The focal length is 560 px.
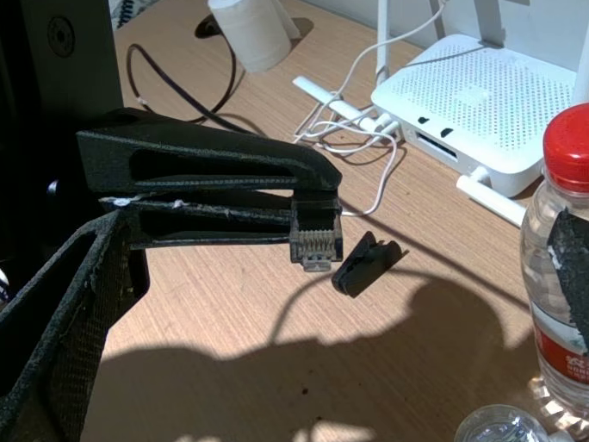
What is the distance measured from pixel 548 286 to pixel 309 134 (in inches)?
15.26

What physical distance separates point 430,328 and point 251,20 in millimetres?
477

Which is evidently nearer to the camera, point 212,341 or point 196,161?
point 196,161

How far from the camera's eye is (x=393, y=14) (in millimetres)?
647

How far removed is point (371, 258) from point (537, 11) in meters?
0.26

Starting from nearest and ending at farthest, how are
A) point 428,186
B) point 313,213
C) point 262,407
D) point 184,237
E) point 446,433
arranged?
point 313,213
point 184,237
point 446,433
point 262,407
point 428,186

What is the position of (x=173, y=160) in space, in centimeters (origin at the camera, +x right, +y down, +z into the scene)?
(-3.5, -1.7, 16.1)

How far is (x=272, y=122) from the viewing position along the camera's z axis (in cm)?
64.7

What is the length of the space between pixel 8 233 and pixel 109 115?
0.05 m

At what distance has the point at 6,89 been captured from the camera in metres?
0.15

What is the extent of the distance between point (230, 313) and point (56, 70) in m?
0.34

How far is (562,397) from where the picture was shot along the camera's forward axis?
1.026 ft

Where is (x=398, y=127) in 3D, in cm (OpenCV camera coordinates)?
(10.0, -9.0, 53.9)

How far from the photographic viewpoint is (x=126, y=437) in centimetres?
44.4

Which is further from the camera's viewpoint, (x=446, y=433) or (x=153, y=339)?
(x=153, y=339)

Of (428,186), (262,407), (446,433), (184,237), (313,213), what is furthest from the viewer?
(428,186)

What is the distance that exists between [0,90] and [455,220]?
0.37 m

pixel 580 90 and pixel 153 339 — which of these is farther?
pixel 153 339

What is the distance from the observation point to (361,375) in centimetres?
40.1

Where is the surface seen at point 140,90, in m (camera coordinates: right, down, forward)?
(-0.227, -0.193, 0.834)

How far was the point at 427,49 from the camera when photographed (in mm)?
584

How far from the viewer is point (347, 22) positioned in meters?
0.73

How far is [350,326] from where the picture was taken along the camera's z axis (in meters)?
0.43
